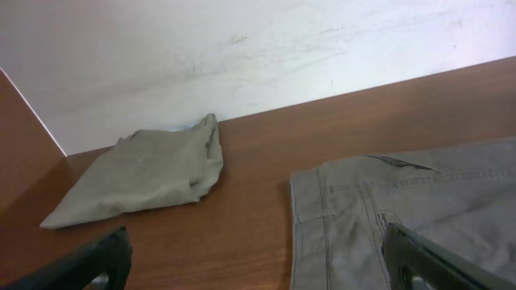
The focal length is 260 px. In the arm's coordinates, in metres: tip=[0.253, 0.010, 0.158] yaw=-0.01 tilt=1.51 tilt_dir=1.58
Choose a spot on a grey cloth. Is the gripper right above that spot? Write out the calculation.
Grey cloth: pixel (158, 170)
Spot straight below the gripper: below the image
Gap right in the image ≈ -0.219 m
Gap up in the image ≈ 0.317 m
Image right, in the arm's axes = (cos(yaw), sin(yaw)) = (cos(-0.01), sin(-0.01)) = (1.000, -0.010)
Image up, in the arm's axes = (-sin(yaw), cos(yaw)) = (0.010, 1.000)
Move = gap right × image right + gap up × image up = -0.219 × (1.000, -0.010) + 0.317 × (0.010, 1.000) = (-0.216, 0.319) m
New position = tip + move = (0.253, 0.010) + (-0.216, 0.319) = (0.037, 0.329) m
Distance to move = √((-0.216)² + 0.319²) = 0.385 m
Lined up (within 0.02 m)? 0.385 ≥ 0.02, so no
